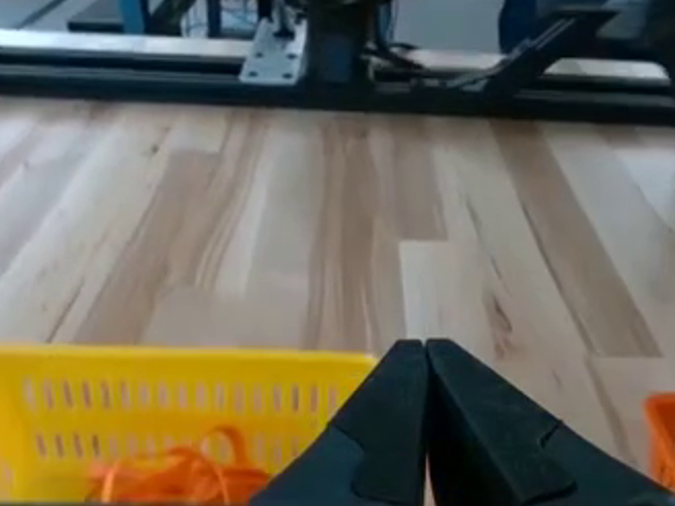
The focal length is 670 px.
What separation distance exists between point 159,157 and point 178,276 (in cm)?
15.4

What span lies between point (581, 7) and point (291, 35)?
1.307ft

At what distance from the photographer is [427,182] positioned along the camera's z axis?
48.4cm

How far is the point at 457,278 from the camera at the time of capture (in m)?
0.385

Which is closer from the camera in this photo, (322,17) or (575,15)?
(575,15)

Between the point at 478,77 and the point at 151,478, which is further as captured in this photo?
the point at 478,77

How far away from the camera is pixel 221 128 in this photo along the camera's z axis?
54.8 centimetres

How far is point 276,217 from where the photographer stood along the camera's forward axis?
43.7cm

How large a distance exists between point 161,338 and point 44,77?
0.356m

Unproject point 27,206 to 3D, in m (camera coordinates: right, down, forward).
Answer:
(-0.199, -0.030, 0.437)

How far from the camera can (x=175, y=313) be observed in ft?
1.162

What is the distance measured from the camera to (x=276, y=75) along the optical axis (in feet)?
1.932

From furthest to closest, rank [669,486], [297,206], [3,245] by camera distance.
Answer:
[297,206]
[3,245]
[669,486]

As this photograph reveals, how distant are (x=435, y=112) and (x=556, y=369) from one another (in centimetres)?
31.8

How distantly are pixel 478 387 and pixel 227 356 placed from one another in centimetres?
17.0

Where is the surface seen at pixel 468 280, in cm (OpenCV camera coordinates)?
(7.6, 1.6, 38.4)

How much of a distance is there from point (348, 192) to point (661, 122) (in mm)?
314

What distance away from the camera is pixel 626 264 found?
0.402 metres

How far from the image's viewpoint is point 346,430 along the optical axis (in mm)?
72

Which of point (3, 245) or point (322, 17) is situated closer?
point (3, 245)

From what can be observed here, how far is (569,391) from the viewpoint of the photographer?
1.024ft

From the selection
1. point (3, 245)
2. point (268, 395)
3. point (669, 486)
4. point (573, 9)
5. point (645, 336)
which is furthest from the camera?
point (3, 245)

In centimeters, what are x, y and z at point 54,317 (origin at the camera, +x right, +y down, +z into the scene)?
(-14.5, 3.3, 34.9)
